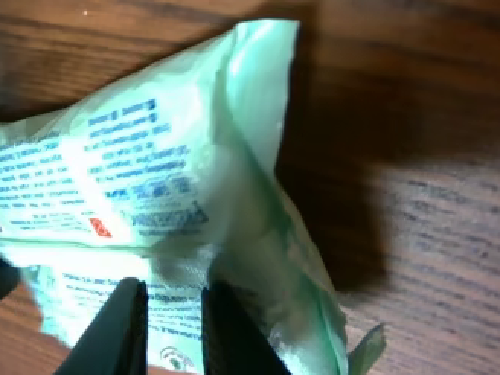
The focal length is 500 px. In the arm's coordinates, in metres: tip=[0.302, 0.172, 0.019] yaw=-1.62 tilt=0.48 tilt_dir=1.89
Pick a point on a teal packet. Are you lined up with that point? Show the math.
Teal packet: pixel (118, 188)
Where the gripper would land: (188, 289)
Offset right in the image: about -0.017 m
Offset up in the image: about 0.019 m
Image right, in the arm's axes = (cos(yaw), sin(yaw)) = (cos(-1.62), sin(-1.62)) = (-0.049, -0.999)
Image up, in the arm's axes = (-sin(yaw), cos(yaw)) = (0.999, -0.049)
Move = offset right * image right + offset up * image up = -0.017 * (-0.049, -0.999) + 0.019 * (0.999, -0.049) = (0.020, 0.016) m
Target = tip + move = (0.302, 0.172) + (0.020, 0.016) = (0.322, 0.188) m
Length of the move = sqrt(0.020^2 + 0.016^2) = 0.026 m
Lined up (within 0.02 m)? 0.026 >= 0.02, so no
